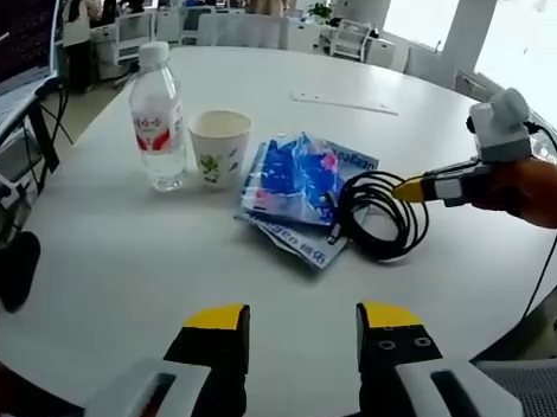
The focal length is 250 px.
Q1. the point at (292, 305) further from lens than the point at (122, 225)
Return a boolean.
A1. False

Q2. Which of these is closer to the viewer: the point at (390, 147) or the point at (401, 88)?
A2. point at (390, 147)

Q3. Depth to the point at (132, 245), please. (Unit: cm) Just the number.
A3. 23.5

